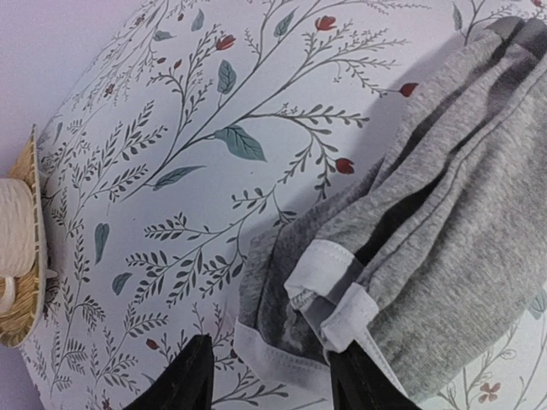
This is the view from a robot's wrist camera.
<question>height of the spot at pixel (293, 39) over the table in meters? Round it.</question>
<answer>0.00</answer>
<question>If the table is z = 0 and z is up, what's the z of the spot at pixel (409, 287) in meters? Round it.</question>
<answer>0.03</answer>
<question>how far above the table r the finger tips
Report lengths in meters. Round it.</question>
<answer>0.04</answer>
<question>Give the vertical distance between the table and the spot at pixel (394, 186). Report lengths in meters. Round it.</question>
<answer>0.03</answer>
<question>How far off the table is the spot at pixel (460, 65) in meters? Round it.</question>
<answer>0.02</answer>
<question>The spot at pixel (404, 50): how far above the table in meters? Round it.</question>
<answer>0.00</answer>
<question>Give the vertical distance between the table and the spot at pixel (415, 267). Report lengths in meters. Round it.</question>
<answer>0.03</answer>
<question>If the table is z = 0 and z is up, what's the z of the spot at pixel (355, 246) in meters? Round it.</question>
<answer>0.03</answer>
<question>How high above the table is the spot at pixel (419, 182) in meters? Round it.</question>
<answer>0.03</answer>
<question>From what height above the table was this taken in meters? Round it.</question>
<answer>0.14</answer>
